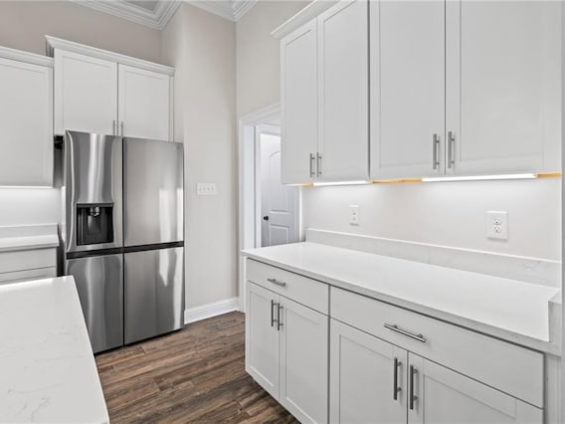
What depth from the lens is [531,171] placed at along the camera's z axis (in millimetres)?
1144

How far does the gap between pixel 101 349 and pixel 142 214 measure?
112cm

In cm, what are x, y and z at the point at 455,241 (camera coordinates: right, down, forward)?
(87, 15, 164)

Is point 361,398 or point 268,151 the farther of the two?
point 268,151

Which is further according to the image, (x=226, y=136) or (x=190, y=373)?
(x=226, y=136)

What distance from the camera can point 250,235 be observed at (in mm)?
3436

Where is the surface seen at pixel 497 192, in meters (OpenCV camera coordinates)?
(0.97, -0.09, 1.47)

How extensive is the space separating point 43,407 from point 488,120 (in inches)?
59.9

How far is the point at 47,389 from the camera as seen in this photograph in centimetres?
54

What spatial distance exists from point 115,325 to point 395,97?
2641 mm

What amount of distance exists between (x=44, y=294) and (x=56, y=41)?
8.13 ft

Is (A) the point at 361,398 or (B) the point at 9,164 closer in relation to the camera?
(A) the point at 361,398

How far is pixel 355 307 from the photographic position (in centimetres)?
135

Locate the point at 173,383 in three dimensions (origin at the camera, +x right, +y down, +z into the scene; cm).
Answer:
(-72, 114, 213)

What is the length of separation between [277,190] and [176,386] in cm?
266

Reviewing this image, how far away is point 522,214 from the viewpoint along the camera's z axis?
140cm

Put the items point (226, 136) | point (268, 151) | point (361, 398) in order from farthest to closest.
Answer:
point (268, 151), point (226, 136), point (361, 398)

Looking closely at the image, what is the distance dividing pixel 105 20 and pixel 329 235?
319 cm

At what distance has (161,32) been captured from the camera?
363cm

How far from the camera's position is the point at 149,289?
280cm

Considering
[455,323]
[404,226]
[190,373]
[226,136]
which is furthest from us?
[226,136]

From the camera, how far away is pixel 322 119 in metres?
1.93

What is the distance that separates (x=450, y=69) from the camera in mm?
1345
